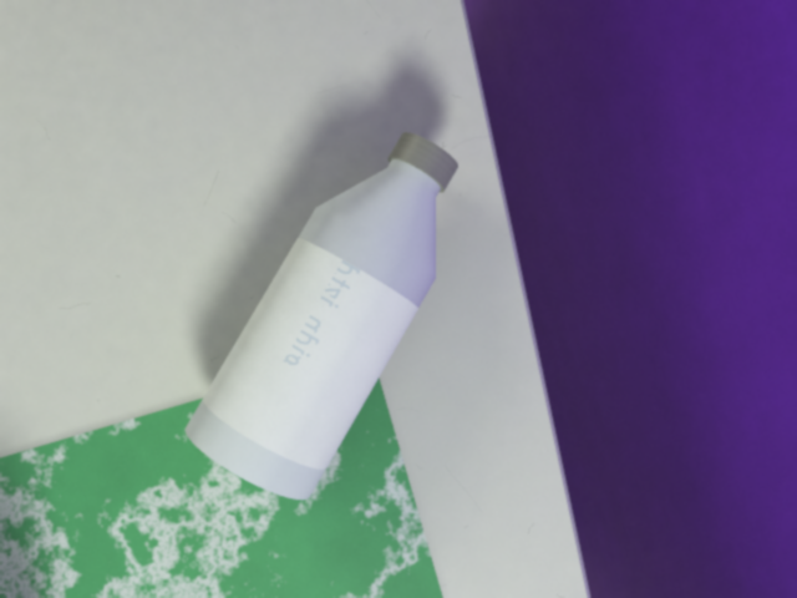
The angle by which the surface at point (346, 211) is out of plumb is 49 deg.
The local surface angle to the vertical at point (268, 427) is 84 deg.
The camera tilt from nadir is 4 deg.
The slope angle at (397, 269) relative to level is 31 deg.
